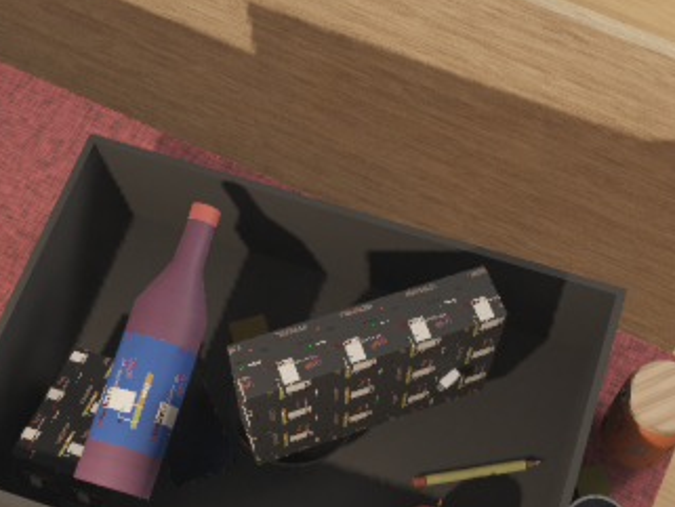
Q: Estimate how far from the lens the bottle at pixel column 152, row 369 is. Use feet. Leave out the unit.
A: 3
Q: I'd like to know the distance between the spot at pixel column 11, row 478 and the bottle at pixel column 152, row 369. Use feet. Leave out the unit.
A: 1
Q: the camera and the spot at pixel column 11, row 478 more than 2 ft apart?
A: Yes.
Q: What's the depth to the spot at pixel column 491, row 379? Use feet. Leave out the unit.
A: 4
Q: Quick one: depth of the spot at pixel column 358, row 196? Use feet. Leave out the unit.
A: 6
